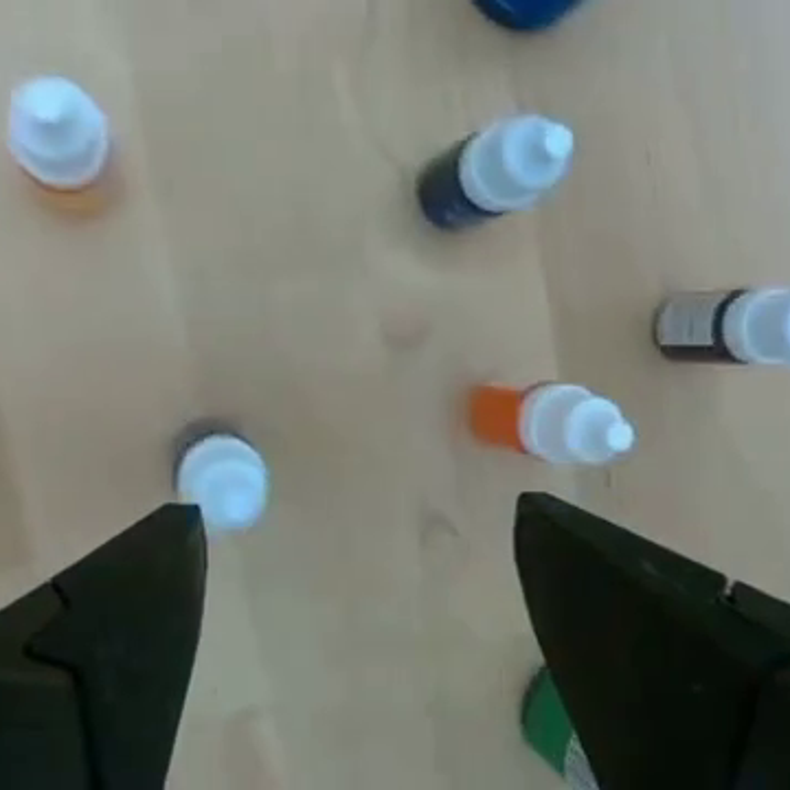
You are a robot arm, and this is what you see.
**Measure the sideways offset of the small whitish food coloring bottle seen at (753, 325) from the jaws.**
9.8 centimetres to the right

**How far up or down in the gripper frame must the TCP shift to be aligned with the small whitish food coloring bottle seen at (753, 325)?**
1.3 centimetres up

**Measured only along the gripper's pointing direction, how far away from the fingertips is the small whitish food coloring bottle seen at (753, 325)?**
6.5 centimetres

